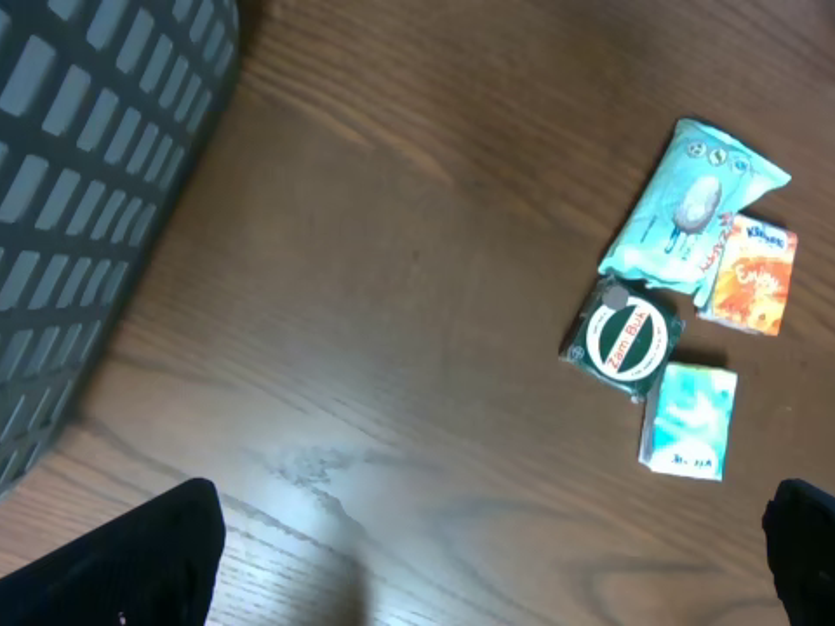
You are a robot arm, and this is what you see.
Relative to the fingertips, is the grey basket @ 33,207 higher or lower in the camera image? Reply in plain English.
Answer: In the camera image, the grey basket @ 33,207 appears higher than the fingertips.
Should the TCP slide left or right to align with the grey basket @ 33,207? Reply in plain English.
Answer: In this image, the grey basket @ 33,207 sits on the gripper's left.
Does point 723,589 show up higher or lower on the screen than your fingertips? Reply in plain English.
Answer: Point 723,589 is lower in the shot.
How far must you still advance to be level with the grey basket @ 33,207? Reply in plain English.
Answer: Counting only the direction the gripper points, the grey basket @ 33,207 is ahead of the jaw tips by 14.1 centimetres.
